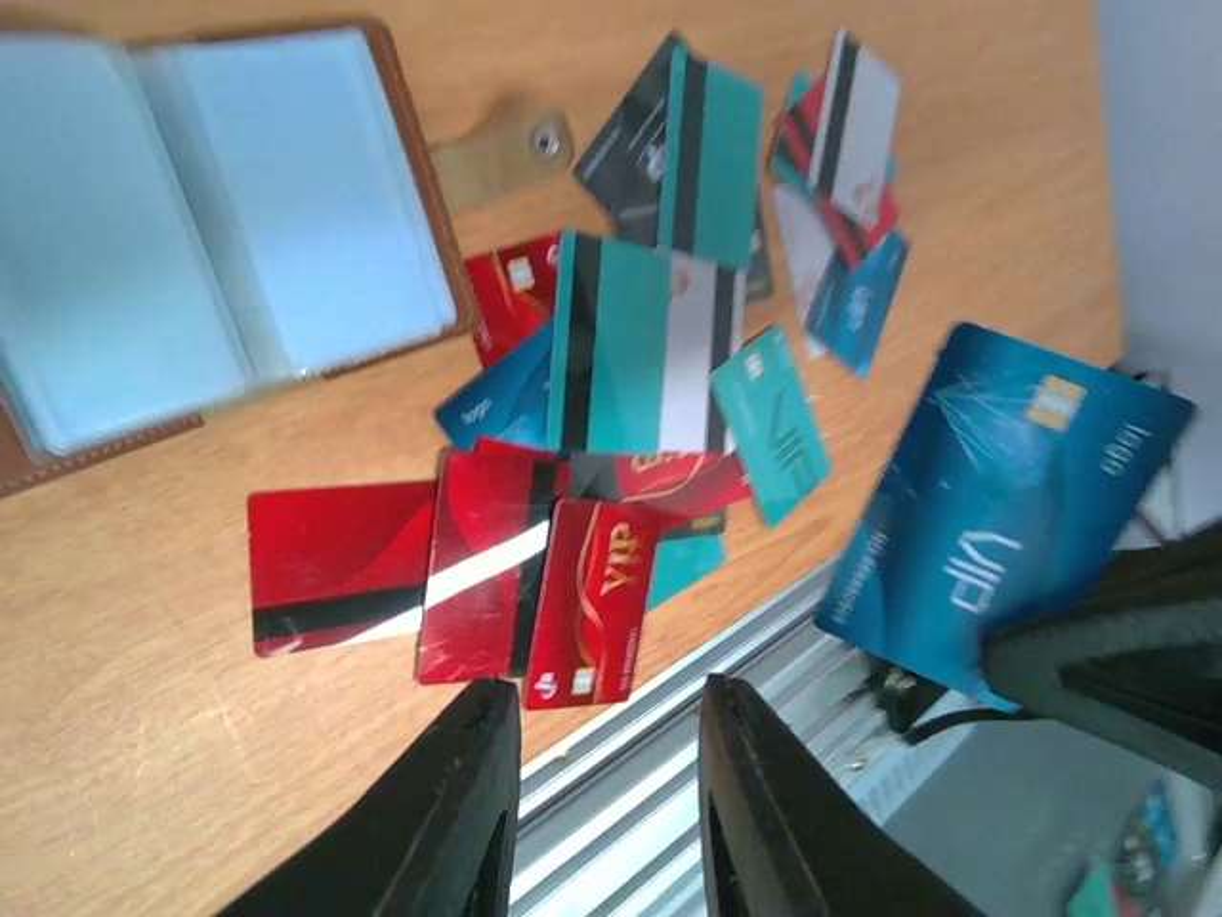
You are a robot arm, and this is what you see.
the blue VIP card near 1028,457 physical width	5.3 cm
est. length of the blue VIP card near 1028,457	8.3 cm
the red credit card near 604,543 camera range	30.6 cm
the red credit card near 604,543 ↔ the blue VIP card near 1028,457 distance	17.1 cm
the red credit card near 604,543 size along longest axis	8.5 cm
